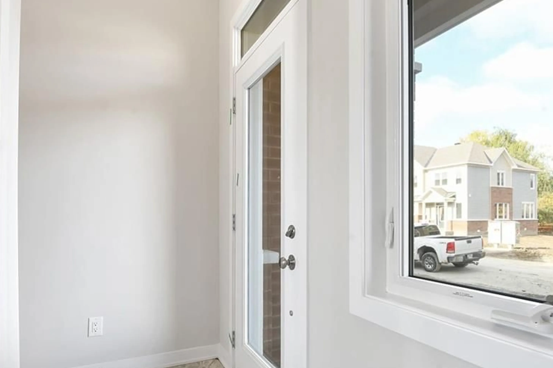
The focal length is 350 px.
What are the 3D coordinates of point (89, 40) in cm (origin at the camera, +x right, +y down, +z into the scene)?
(-122, -94, 241)

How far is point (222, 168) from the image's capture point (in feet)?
8.62

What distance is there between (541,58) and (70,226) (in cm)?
250

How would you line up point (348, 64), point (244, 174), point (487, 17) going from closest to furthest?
point (487, 17), point (348, 64), point (244, 174)

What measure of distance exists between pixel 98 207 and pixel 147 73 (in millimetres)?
988

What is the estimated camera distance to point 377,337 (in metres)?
1.04

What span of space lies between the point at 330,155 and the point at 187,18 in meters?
1.96

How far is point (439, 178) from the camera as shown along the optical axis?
3.31ft

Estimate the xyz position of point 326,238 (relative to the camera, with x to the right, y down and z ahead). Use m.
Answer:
(0.19, 0.21, 1.33)

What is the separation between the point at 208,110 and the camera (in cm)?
271

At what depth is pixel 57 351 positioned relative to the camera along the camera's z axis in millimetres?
2205

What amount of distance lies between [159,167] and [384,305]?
77.5 inches

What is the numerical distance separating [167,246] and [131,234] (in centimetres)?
25

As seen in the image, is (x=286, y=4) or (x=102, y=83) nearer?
(x=286, y=4)

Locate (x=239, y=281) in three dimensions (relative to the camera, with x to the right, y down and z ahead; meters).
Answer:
(-0.23, 0.63, 2.20)

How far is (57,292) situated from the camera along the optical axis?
223 centimetres

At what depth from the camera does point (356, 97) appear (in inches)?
46.6

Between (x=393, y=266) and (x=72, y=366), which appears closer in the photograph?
(x=393, y=266)

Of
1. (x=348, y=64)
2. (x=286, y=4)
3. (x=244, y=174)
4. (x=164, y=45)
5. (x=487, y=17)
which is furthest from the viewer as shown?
(x=164, y=45)

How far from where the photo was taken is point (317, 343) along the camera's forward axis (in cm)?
134

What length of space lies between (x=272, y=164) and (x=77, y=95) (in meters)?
1.44

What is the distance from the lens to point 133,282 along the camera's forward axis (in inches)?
94.8

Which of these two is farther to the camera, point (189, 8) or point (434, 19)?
point (189, 8)
